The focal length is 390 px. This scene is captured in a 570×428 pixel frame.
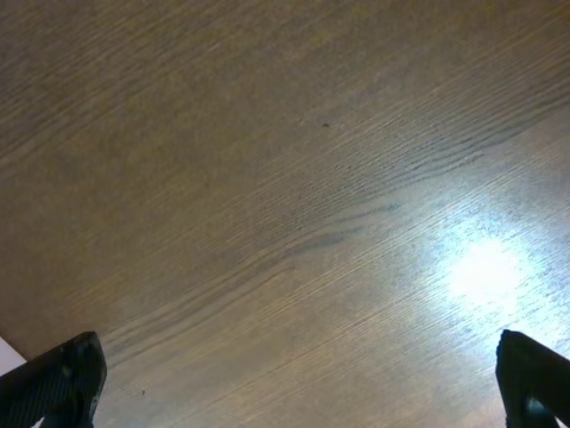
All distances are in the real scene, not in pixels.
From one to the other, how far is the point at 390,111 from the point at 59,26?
234 mm

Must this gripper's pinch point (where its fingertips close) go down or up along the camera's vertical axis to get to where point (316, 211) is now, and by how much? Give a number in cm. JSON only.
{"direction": "up", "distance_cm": 3.7}

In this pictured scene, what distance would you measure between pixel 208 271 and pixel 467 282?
8.49 inches

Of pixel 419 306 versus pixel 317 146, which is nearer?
pixel 317 146

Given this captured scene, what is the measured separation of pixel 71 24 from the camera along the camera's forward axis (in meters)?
0.256

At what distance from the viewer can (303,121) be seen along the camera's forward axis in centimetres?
28.2

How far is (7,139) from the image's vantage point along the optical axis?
0.889 ft

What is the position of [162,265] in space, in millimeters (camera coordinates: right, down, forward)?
(-95, 40, 301)

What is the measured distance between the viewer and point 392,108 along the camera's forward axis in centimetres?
28.3

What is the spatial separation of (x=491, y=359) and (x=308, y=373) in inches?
6.57

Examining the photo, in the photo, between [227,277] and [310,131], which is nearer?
[310,131]

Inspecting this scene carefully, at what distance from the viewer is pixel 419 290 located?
1.054 feet

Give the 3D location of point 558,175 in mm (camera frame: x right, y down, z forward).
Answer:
(221, -31, 305)

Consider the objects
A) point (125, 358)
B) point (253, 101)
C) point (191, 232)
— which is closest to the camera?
point (253, 101)

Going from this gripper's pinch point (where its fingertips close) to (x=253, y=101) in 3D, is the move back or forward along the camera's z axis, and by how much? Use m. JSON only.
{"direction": "forward", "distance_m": 0.181}

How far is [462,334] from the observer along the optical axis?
33.5 centimetres

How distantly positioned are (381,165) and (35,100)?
0.251m

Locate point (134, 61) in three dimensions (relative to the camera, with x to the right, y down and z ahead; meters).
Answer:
(-0.103, -0.105, 0.264)

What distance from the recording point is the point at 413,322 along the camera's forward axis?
0.329 m

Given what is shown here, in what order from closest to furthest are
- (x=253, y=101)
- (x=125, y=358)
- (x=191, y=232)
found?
(x=253, y=101) < (x=191, y=232) < (x=125, y=358)

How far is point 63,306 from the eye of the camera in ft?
0.996

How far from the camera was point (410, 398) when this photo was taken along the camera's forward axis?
34.8 centimetres

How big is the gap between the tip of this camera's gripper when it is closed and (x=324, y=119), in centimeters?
21.6

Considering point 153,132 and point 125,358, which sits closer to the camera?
point 153,132

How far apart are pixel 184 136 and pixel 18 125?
11.4cm

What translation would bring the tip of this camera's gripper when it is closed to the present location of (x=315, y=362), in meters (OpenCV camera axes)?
(0.025, 0.093, 0.236)

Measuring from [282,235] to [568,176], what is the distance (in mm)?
237
